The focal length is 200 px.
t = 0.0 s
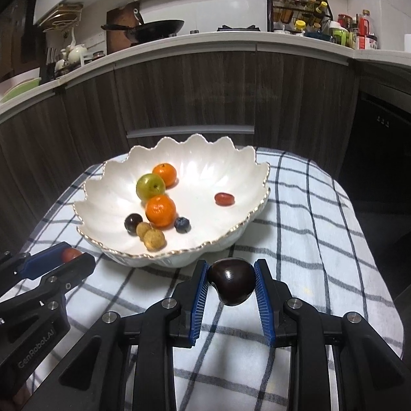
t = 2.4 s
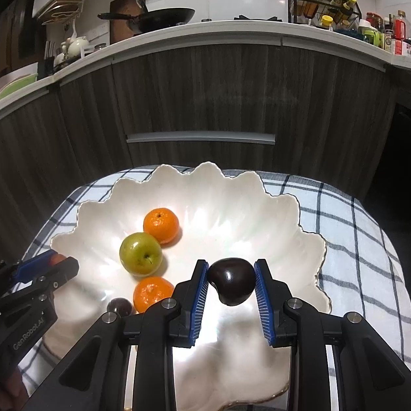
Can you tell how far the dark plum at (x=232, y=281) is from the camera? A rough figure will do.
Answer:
The camera is 11 centimetres from the dark plum at (x=232, y=281).
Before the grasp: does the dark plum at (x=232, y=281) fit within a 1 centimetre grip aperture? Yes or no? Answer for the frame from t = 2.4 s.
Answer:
no
